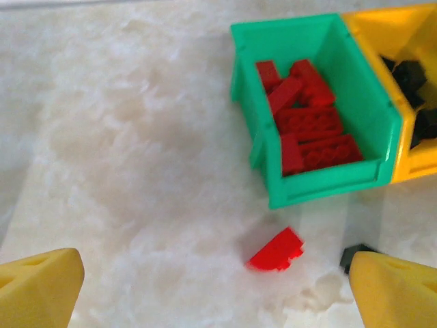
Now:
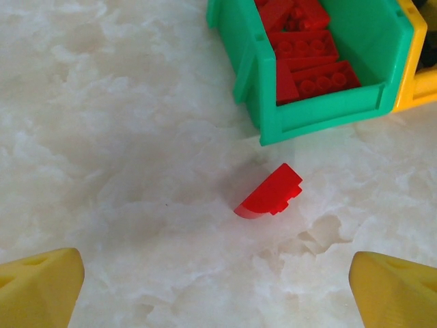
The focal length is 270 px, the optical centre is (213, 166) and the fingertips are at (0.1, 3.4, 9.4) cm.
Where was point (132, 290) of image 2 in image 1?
out of view
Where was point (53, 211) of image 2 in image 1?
[93, 255]
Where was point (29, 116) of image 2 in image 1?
[82, 172]
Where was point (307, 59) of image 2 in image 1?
[314, 132]
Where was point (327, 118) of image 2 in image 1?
[329, 187]
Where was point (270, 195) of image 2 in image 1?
[275, 254]
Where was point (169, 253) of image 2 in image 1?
[186, 299]
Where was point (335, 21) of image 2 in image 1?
[340, 100]
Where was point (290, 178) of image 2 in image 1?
[292, 241]
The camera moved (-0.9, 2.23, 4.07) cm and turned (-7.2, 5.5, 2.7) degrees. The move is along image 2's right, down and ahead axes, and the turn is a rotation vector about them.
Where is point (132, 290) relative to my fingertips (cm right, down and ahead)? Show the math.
In image 1: out of view, so can't triangulate
Estimated depth ≈ 19.1 cm
Right of the camera ≈ -5.9 cm
Down from the camera ≈ 8.9 cm
Offset = (right, down, depth) - fingertips = (-5.9, 8.9, 19.1) - (0.1, 3.4, 9.4) = (-6.0, 5.5, 9.7) cm
Between the fingers? no
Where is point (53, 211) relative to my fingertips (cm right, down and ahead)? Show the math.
In image 1: (93, 255)
Lens distortion: small
Without the rotation = (93, 255) rotated by (7.2, -5.5, -2.7) degrees = (69, 228)
Parallax in y = 228 - 211 = 17 px
Pixels from centre = 228 - 166 = 62 px
Depth = (focal length × move down - pixels from centre × move ahead) / parallax = (270 × 2.23 - 62 × 4.07) / 17 = (602.1 - 252.34) / 17 = 349.76 / 17 = 20.6 cm
Right of the camera ≈ -12.4 cm
Down from the camera ≈ 3.5 cm
Offset = (right, down, depth) - fingertips = (-12.4, 3.5, 20.6) - (0.1, 3.4, 9.4) = (-12.5, 0.1, 11.2) cm
Between the fingers? no
